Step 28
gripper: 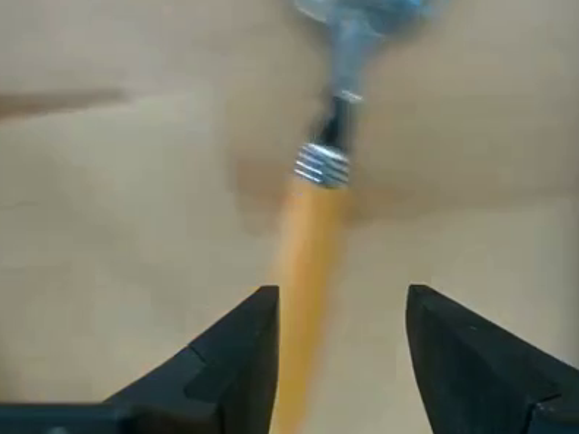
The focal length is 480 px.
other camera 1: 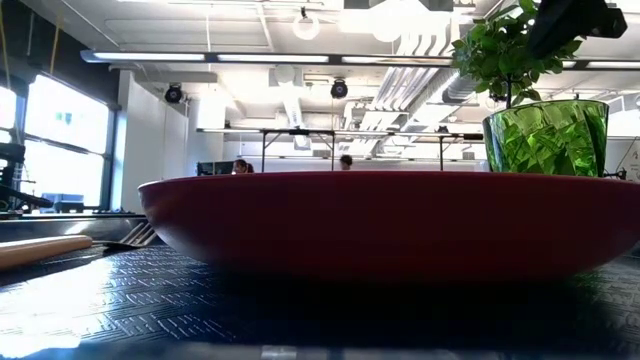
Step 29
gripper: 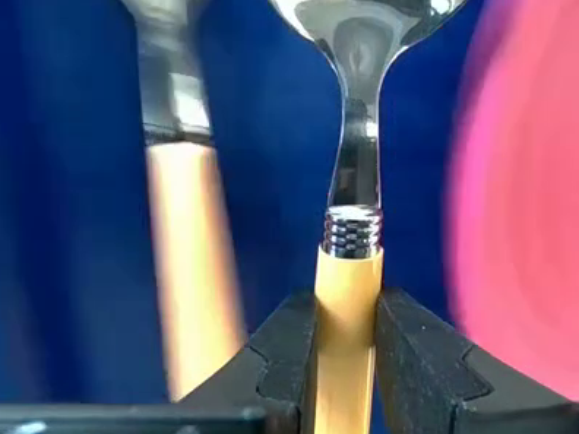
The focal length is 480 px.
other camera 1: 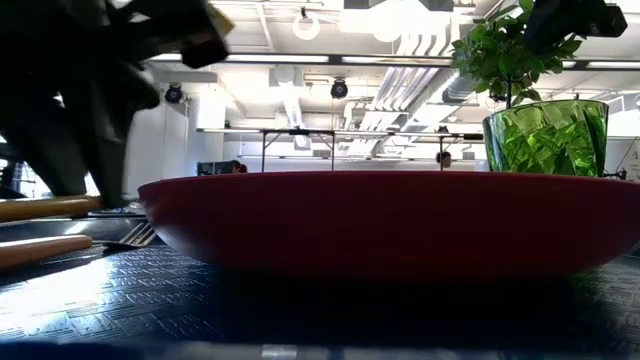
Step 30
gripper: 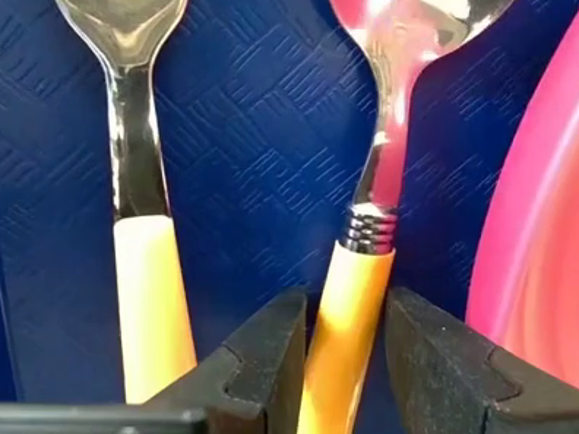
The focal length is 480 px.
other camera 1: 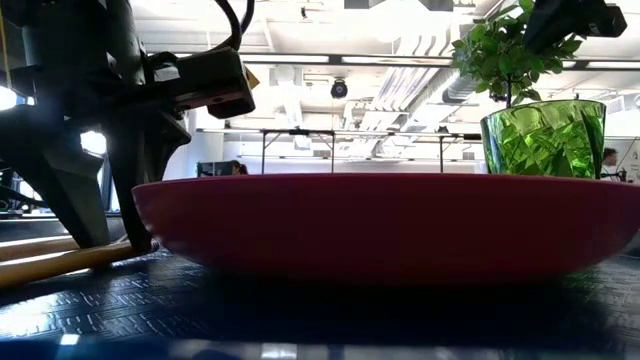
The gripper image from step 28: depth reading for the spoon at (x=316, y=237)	0.138 meters
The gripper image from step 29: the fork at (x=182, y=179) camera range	0.111 meters
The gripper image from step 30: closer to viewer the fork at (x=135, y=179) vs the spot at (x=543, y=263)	the fork at (x=135, y=179)
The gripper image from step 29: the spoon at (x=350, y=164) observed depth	0.089 meters
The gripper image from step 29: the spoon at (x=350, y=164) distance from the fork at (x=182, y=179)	0.043 meters
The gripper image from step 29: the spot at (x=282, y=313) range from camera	0.089 meters
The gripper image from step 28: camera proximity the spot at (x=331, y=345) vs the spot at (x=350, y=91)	the spot at (x=350, y=91)
